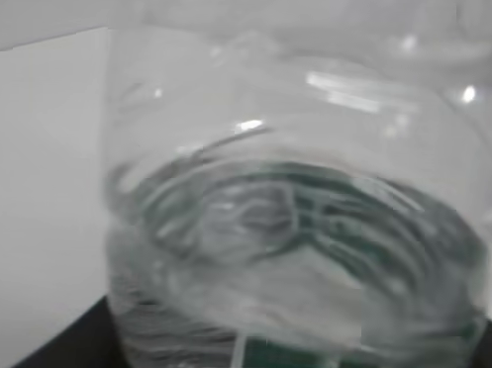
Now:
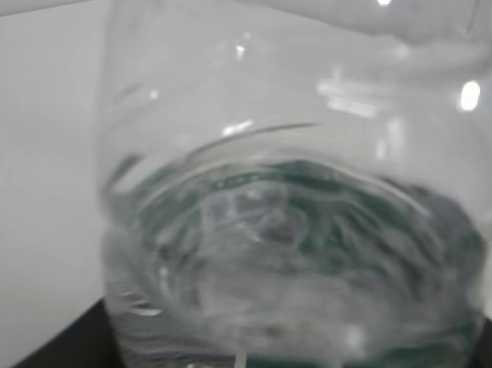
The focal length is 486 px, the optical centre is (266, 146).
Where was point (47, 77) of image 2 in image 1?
out of view
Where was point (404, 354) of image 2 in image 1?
on the gripper
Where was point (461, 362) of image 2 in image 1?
on the gripper
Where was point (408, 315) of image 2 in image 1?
on the gripper
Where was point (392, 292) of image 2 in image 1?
on the gripper
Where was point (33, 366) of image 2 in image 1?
on the gripper
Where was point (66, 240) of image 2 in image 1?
out of view
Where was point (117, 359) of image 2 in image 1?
on the gripper
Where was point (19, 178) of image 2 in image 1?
out of view
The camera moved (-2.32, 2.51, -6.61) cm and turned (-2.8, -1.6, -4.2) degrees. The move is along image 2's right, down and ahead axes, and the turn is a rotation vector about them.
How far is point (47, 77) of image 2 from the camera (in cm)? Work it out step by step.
Same point in image 1: out of view, so can't triangulate
Depth by eye ≈ 36.0 cm
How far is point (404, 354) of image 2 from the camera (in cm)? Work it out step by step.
Same point in image 1: it moves with the camera, so can't triangulate
Depth by eye ≈ 10.3 cm
